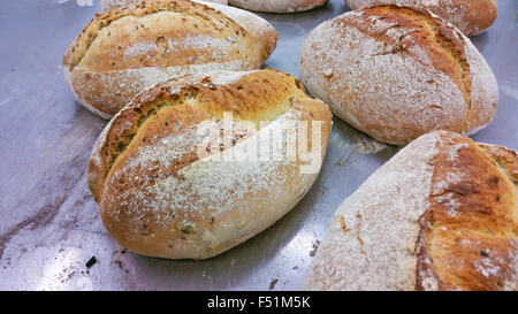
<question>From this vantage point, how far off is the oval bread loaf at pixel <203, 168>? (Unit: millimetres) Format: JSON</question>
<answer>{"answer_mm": 484}</answer>
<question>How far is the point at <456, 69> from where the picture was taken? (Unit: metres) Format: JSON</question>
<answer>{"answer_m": 0.582}</answer>
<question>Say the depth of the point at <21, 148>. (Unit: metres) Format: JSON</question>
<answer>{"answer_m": 0.624}</answer>
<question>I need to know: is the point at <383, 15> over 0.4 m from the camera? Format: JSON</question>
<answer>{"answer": true}</answer>
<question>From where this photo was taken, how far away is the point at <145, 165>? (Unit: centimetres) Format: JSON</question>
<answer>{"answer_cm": 48.7}</answer>
